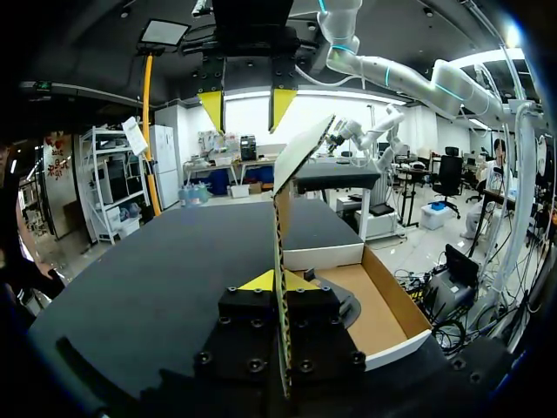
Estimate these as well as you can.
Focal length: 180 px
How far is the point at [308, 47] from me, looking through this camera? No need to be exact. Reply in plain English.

The estimated depth of the point at [308, 47] from the camera is 0.14 m.

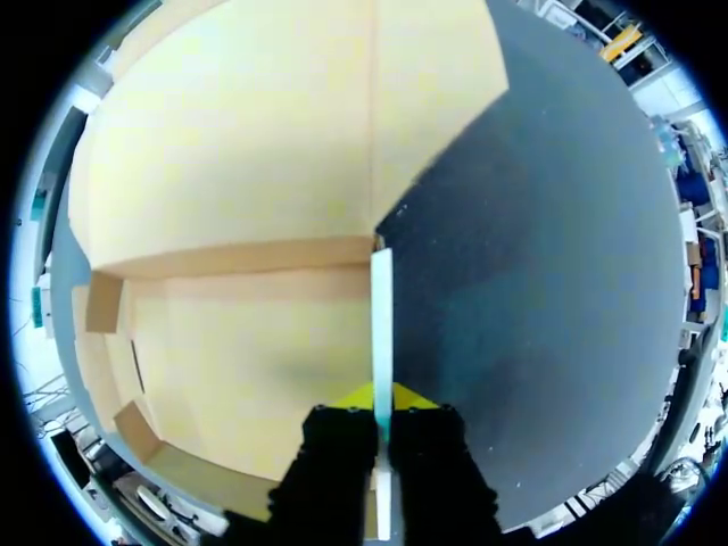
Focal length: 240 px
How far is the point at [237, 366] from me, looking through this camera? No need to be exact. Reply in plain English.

The estimated depth of the point at [237, 366] from the camera is 0.10 m.

